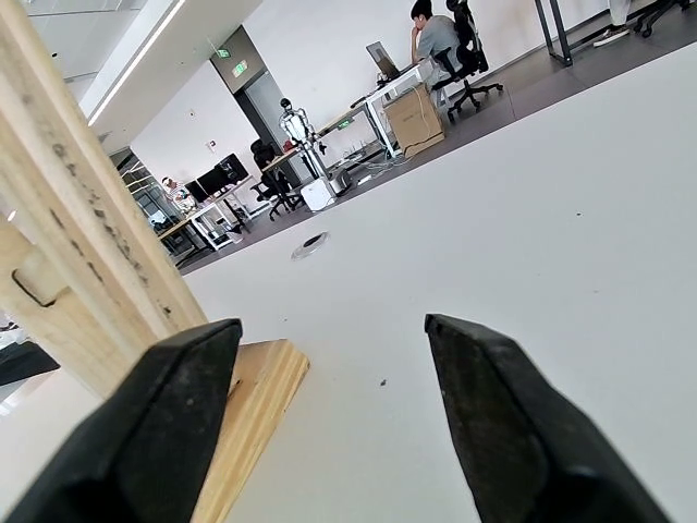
distance the point at <570, 102> and the point at <408, 500>
Report lengths in metres. Answer in a sentence.
The straight-line distance between the point at <570, 102> and the point at <408, 500> is 0.386 m.

i need the depth for the point at <335, 365>
Report lengths in metres. Answer in a sentence.
Looking through the camera, the point at <335, 365> is about 0.217 m away.

The point at <475, 493> is how far from the camera (metres)? Answer in a sentence.
As far as I can tell, the point at <475, 493> is 0.073 m from the camera.

For this image, is the camera closer to the point at <408, 500> or not, when compared with the point at <319, 426>? (yes/no)
Yes.

what depth is the point at <570, 102> at
Report lengths in metres. Answer in a sentence.
From the viewpoint of this photo, the point at <570, 102> is 0.326 m away.

